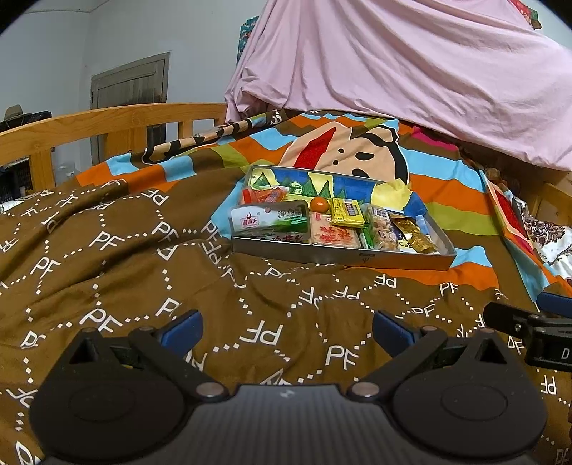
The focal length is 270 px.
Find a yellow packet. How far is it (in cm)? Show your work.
Position in the image: (346, 212)
Edges: (330, 211), (362, 214)
Span in the image = sqrt((362 - 330)**2 + (214 - 211)**2) = 32 px
Physical span ~ 5.1 cm
Depth = focal length * physical span / span in the image = 270 * 5.1 / 32 = 43.0 cm
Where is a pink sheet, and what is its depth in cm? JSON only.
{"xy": [465, 70], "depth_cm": 51.5}
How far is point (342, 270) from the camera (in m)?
0.35
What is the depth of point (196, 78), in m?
1.14
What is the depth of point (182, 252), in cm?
26.9
